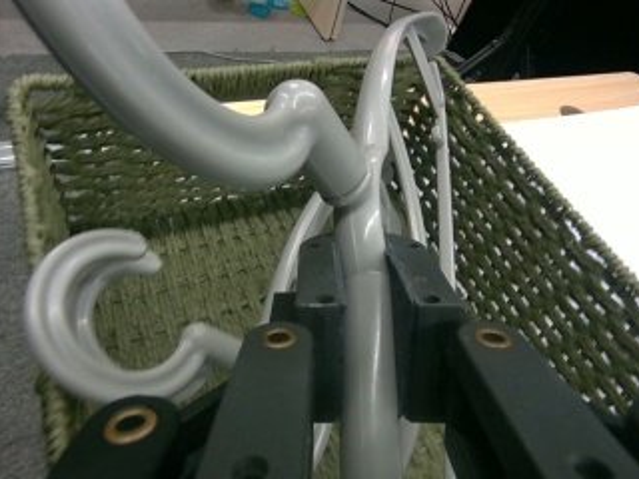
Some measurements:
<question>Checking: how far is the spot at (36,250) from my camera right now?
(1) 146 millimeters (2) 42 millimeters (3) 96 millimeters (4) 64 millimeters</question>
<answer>(1)</answer>
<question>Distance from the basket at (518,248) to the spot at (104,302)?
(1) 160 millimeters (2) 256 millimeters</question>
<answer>(2)</answer>
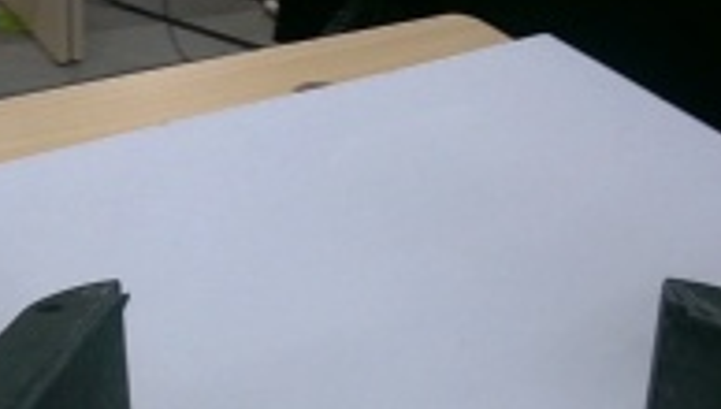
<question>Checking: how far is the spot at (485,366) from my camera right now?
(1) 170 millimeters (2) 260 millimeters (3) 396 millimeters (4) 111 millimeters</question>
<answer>(3)</answer>
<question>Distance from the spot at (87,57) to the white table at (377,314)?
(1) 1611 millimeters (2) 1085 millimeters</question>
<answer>(1)</answer>
